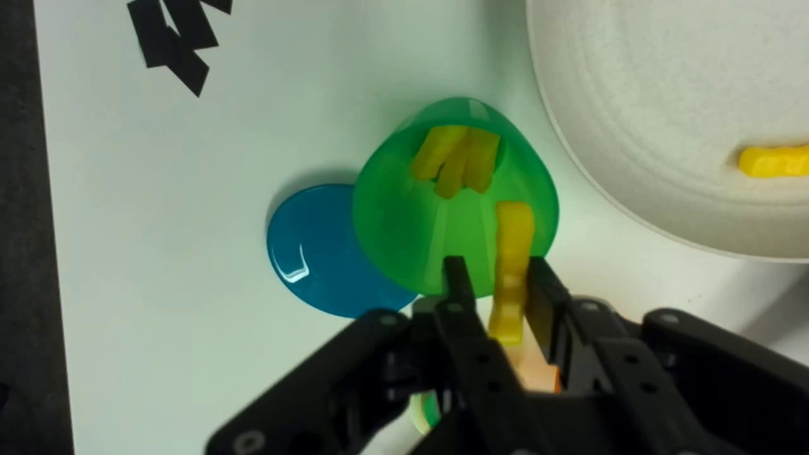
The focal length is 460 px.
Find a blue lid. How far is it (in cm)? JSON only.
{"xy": [322, 253], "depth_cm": 28.1}
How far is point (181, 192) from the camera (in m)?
0.279
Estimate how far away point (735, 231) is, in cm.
22.0
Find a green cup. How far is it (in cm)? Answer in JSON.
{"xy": [398, 222], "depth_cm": 21.0}
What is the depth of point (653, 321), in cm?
11.9
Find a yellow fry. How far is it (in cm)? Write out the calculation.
Location: (514, 272)
Edges: (495, 273), (526, 275)
Size in the image = √((526 - 495)² + (275 - 273)²) = 31 px
Actual size ≈ 1.1 cm
Depth = focal length · actual size / size in the image = 460 · 1.1 / 31 = 16.3 cm
